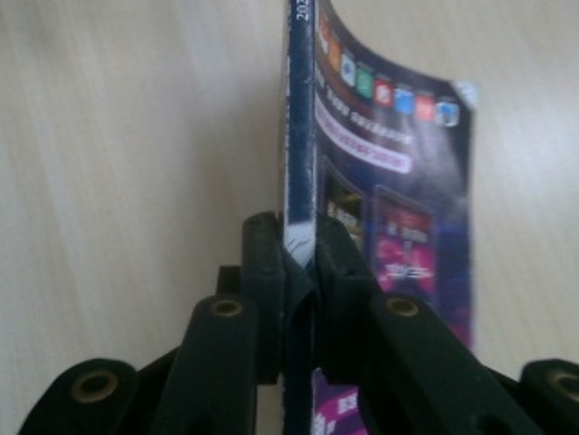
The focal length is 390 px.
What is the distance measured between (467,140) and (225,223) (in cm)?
15.5

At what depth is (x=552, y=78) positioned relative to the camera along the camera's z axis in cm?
27.3

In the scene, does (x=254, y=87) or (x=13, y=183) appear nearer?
(x=13, y=183)

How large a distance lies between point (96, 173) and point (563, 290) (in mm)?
266

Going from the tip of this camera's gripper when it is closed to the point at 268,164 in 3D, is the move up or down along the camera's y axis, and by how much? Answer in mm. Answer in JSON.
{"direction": "up", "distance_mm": 33}

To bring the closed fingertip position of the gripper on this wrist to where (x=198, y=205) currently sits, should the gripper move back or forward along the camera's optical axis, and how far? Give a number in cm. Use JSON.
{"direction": "forward", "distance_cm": 6.7}

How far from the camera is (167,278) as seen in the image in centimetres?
17.0

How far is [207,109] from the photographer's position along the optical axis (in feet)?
0.63

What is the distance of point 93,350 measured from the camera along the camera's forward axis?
157 millimetres

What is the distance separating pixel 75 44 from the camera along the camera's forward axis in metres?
0.18

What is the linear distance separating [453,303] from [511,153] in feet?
0.33

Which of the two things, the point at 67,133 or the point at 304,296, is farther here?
the point at 67,133

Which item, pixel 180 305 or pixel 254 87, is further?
pixel 254 87

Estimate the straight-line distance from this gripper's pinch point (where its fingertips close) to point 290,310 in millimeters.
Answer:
35

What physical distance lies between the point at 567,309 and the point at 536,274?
0.03 m

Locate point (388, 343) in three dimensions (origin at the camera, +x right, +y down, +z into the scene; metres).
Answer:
(0.016, 0.020, 0.065)

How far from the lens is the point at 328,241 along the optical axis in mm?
92

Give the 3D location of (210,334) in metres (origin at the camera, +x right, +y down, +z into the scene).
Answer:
(-0.013, 0.019, 0.063)

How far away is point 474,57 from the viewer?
0.837 feet

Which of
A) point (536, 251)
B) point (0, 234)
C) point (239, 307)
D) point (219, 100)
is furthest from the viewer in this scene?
point (536, 251)

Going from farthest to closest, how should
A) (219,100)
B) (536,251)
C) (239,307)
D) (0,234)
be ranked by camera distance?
(536,251)
(219,100)
(0,234)
(239,307)

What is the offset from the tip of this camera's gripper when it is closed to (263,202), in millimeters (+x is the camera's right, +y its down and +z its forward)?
(-11, -14, 79)

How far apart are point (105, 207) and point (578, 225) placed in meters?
0.27

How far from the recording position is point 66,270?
0.523ft

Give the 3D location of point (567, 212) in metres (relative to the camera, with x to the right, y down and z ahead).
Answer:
(0.170, -0.003, 0.257)

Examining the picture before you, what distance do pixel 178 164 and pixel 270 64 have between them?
7.5 centimetres

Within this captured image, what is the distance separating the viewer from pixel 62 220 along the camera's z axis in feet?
0.53
